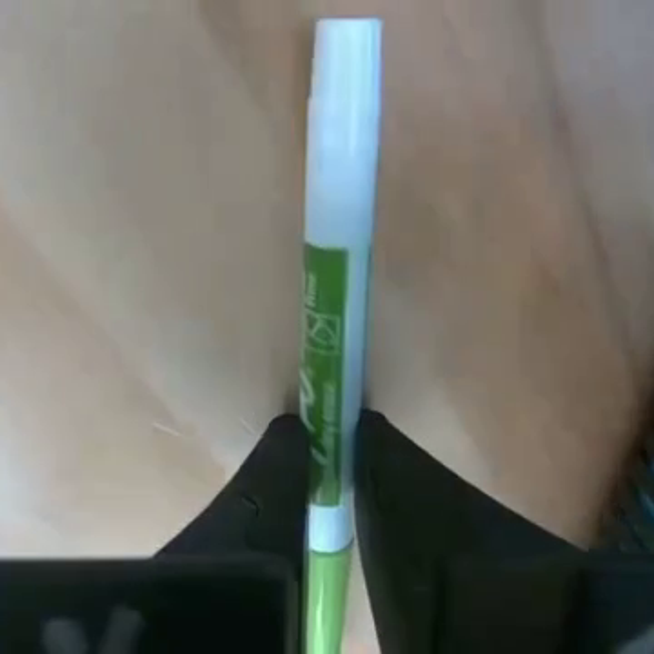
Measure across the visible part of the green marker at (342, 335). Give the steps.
Physical size ≈ 1.0 cm
Edges: (302, 334), (366, 337)
Apparent size = √((366 − 302)² + (337 − 334)²) = 64 px
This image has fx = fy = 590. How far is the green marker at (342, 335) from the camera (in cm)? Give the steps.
Distance = focal length × physical size / apparent size = 590 × 1.0 / 64 = 9.2 cm
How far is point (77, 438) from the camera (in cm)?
10.9
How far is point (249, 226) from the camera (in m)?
0.093
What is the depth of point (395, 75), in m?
0.085
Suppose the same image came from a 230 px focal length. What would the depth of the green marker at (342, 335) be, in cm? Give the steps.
Distance = focal length × physical size / apparent size = 230 × 1.0 / 64 = 3.6 cm
